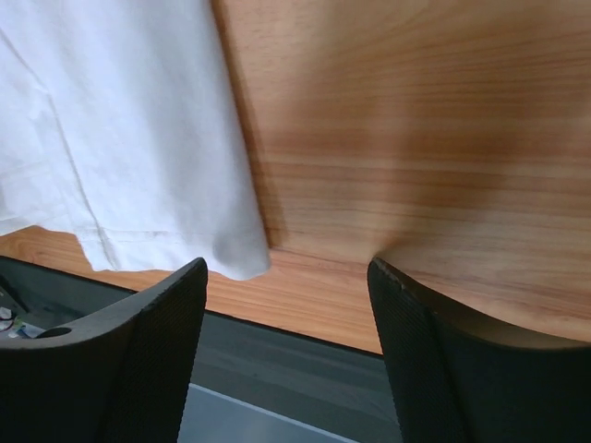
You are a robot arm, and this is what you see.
(1) Let me know whether the surface at (241, 24) is farther from the camera than 0.07m. (yes/no)
Solution: Yes.
(2) Camera distance of the surface at (228, 371)?
Solution: ~0.272m.
(3) Work out which of the surface at (500, 39) and the surface at (149, 51) is closer to the camera.
Solution: The surface at (500, 39).
(4) What's the z-distance of the surface at (37, 221) from the camera?
Solution: ~0.220m.
